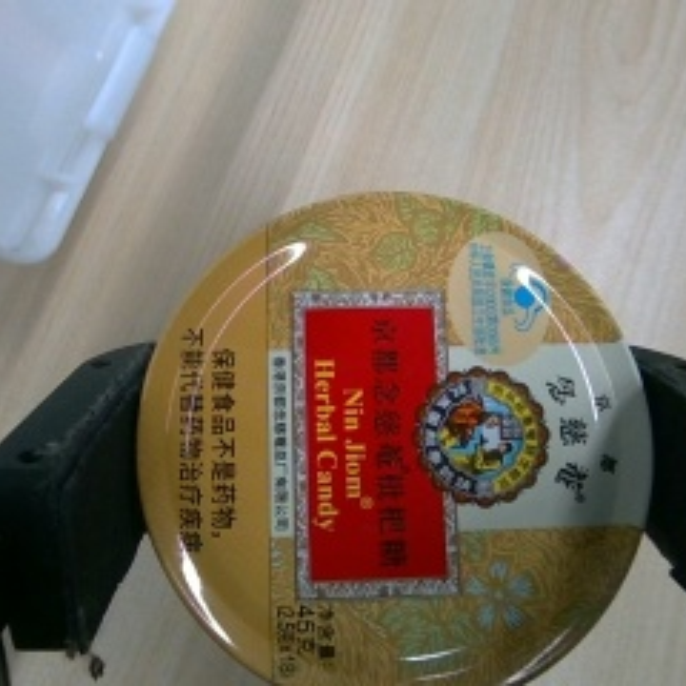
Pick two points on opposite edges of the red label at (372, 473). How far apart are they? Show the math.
True span ≈ 3.4 cm
Edges: (364, 311), (378, 579)
Span in the image = √((378 − 364)² + (579 − 311)²) = 268 px
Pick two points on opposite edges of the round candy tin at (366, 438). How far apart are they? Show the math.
True span ≈ 6.7 cm
Edges: (141, 438), (650, 438)
Span in the image = 650 − 141 = 509 px
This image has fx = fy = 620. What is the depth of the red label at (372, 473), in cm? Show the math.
Depth = focal length × true span ÷ span in the image = 620 × 3.4 ÷ 268 = 7.9 cm
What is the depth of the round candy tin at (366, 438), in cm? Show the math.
Depth = focal length × true span ÷ span in the image = 620 × 6.7 ÷ 509 = 8.2 cm
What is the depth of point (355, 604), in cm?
7.6
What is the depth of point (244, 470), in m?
0.079
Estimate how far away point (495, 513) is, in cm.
7.8
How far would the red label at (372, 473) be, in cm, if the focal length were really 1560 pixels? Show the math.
Depth = focal length × true span ÷ span in the image = 1560 × 3.4 ÷ 268 = 19.8 cm
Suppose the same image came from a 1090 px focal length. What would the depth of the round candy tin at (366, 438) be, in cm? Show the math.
Depth = focal length × true span ÷ span in the image = 1090 × 6.7 ÷ 509 = 14.3 cm
